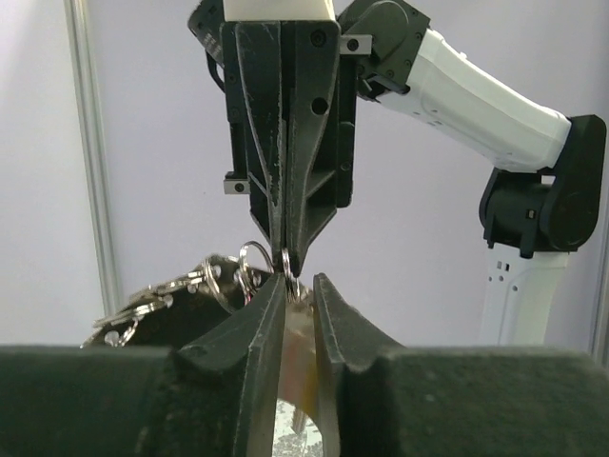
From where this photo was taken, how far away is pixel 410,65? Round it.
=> around 29 cm
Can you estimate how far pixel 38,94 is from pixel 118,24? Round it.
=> around 22 cm
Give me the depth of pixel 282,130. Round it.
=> around 17 cm
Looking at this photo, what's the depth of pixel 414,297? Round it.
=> around 75 cm
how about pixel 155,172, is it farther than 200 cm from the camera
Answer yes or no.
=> no
